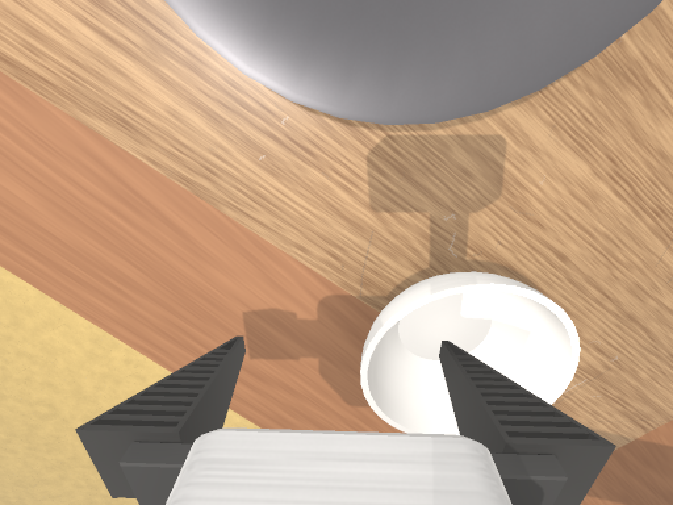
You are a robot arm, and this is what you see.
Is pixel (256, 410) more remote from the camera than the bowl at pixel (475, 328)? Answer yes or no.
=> Yes.
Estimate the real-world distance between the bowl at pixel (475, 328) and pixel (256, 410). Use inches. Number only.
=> 5.6
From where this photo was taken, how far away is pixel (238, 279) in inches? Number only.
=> 6.0
